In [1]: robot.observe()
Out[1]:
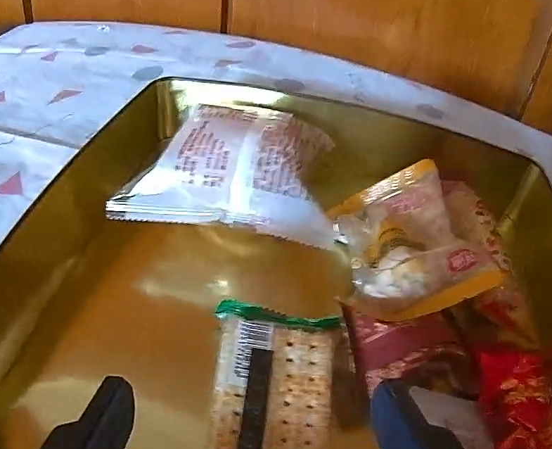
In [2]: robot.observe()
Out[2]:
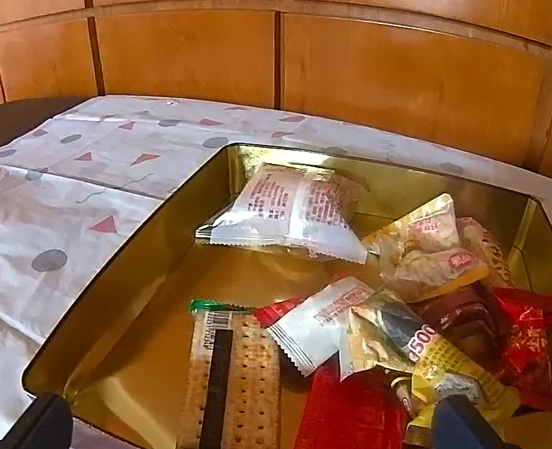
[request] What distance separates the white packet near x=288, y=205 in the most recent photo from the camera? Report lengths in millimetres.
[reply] Approximately 270mm
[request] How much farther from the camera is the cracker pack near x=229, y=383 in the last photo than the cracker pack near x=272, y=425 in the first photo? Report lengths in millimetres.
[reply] 60mm
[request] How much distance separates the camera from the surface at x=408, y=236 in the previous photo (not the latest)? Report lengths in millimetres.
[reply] Approximately 215mm
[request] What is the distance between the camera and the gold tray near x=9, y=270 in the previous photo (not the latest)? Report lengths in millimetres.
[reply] Approximately 165mm
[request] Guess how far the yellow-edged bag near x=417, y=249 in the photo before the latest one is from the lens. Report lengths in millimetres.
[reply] Approximately 206mm
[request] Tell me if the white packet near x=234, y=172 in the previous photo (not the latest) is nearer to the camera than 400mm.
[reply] Yes
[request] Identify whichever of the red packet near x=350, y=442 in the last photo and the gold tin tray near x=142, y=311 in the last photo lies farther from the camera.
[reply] The gold tin tray
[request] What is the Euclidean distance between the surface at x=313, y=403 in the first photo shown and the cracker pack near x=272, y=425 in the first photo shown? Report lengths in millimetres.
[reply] Approximately 18mm
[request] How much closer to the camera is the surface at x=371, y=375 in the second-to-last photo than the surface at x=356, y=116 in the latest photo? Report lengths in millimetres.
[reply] 431mm
